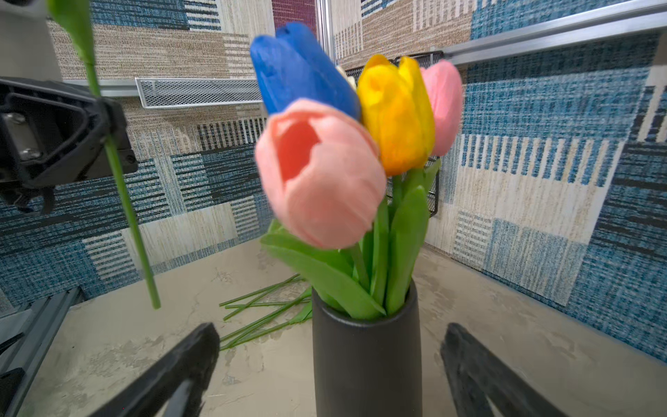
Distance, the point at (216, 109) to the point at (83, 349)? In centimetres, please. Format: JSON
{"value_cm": 52.5}

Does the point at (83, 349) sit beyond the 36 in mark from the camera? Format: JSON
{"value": false}

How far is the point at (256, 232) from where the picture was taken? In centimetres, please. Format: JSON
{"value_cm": 76.2}

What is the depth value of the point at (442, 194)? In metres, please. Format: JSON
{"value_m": 0.541}

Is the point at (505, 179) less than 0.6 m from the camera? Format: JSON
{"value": true}

